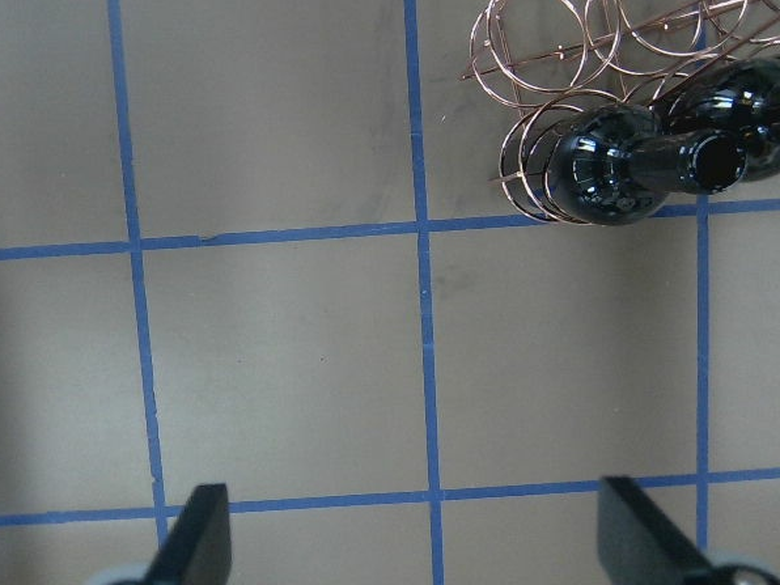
Q1. Tell me the gap between the fingertips and the basket seen at <556, 35>.
A1. 0.441 metres

